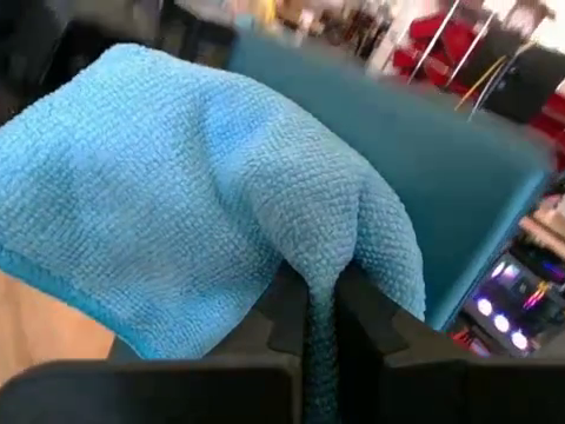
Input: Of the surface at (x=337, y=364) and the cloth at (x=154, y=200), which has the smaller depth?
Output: The surface at (x=337, y=364).
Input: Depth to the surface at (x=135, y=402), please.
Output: About 1.4 in.
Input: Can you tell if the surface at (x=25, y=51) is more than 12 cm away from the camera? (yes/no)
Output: Yes.
